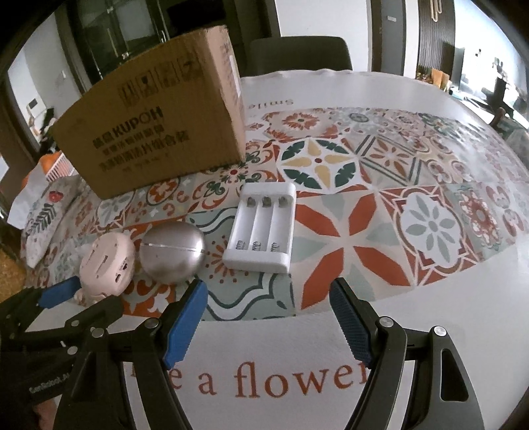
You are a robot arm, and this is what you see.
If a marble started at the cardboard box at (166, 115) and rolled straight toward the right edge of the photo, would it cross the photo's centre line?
Yes.
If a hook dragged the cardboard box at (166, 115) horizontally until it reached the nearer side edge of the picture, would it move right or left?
Left.
